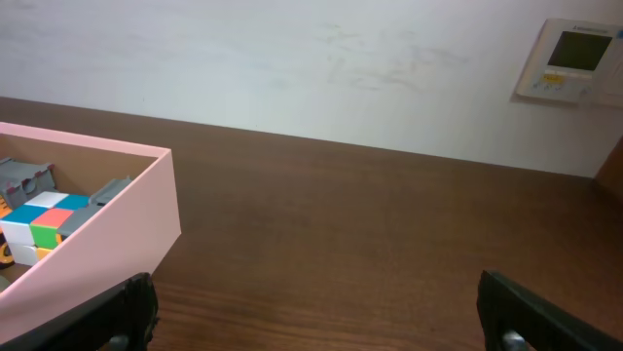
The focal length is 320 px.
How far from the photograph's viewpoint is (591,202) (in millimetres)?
532

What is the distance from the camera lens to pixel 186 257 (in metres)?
0.319

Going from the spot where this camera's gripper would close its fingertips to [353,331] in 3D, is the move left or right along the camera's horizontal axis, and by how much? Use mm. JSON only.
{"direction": "right", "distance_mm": 39}

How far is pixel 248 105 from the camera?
602 mm

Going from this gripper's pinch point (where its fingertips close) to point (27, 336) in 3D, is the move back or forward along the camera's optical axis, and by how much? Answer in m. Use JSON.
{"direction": "back", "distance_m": 0.034}

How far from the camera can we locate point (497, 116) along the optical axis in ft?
1.896

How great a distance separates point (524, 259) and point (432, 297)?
15.4 cm

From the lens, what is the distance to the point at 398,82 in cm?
56.4

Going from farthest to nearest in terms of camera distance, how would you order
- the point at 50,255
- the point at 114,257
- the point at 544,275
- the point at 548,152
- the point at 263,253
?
the point at 548,152 → the point at 544,275 → the point at 263,253 → the point at 114,257 → the point at 50,255

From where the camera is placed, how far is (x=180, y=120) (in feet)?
2.036

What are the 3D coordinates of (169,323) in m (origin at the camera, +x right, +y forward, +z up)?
(-0.114, 0.258, -0.122)

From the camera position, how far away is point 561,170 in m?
0.618

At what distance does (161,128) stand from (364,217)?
15.99 inches

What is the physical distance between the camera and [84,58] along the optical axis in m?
0.577

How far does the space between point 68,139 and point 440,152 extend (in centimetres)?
58.7

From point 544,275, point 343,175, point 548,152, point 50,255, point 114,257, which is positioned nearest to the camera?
point 50,255

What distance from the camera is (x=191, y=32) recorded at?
54.6 centimetres

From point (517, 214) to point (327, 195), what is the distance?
0.943 feet

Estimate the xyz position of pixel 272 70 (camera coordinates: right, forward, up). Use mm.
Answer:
(-66, 570, 187)

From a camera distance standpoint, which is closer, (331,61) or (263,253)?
(263,253)

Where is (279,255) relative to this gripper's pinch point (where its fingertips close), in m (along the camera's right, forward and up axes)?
(-0.030, 0.242, -0.052)

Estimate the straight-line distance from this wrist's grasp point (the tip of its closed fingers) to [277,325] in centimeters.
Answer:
19.9

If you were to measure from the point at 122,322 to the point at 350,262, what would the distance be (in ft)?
0.931

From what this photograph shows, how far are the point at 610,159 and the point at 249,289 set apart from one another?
2.324 feet

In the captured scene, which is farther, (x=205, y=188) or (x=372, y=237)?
(x=205, y=188)

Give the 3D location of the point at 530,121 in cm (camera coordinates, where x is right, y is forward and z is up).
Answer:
(40.8, 57.7, 9.8)

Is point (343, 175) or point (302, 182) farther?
point (343, 175)
